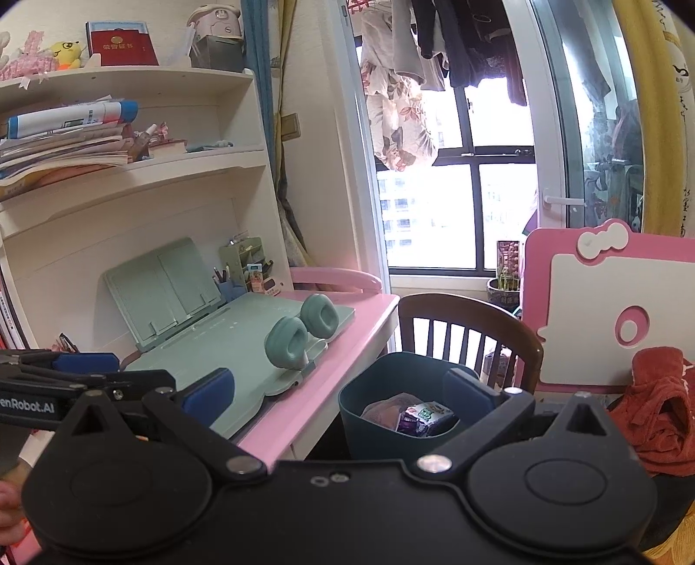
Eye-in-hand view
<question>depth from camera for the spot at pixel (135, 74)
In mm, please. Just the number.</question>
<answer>513</answer>
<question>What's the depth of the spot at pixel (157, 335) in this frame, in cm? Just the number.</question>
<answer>72.6</answer>
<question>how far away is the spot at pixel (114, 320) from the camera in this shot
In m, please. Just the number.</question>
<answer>0.682</answer>
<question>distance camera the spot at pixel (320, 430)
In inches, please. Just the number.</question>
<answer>22.6</answer>
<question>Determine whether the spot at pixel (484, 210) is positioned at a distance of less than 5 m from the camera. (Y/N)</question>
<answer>Y.</answer>
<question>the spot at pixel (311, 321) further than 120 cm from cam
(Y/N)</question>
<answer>N.</answer>
